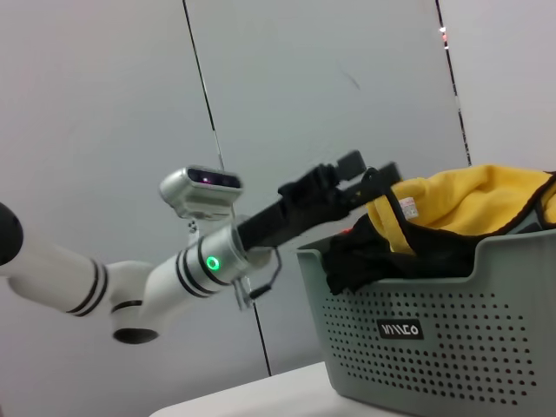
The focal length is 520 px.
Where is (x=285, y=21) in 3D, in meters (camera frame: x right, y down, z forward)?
(0.002, -0.299, 0.839)

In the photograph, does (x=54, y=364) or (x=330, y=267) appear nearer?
(x=330, y=267)

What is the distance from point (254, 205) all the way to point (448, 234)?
366 mm

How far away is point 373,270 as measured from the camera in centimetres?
55.5

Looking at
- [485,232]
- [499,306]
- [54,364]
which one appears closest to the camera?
[499,306]

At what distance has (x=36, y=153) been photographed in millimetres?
772

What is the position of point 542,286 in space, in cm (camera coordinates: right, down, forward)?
(21.7, 6.4, 44.7)

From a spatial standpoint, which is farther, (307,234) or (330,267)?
(307,234)

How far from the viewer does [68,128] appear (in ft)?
2.559

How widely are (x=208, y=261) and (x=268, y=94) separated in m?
0.393

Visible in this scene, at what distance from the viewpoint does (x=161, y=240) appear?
2.625 feet

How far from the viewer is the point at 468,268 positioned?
0.495m

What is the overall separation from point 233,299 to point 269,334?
8.0cm

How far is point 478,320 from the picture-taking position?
0.488 m

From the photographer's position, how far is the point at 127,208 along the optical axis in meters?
0.793

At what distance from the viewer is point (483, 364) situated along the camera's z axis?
1.632ft

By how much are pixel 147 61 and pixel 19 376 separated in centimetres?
49.6

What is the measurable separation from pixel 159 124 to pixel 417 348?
0.498 m

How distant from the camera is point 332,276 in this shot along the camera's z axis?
0.578 m

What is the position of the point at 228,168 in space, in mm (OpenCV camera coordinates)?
(-87, -65, 820)

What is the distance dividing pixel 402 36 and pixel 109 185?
52.5 centimetres

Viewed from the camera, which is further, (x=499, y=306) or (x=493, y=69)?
(x=493, y=69)

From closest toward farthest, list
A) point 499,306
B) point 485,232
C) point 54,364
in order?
point 499,306, point 485,232, point 54,364
